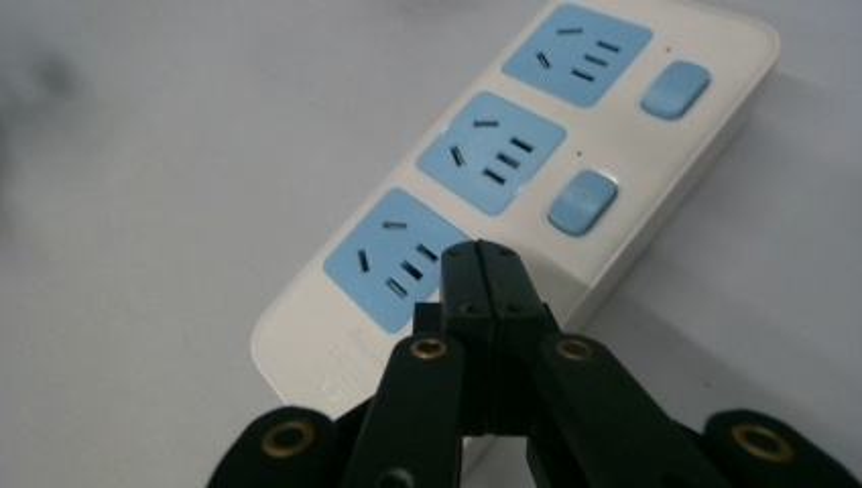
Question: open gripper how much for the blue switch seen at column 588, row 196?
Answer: 1.2 centimetres

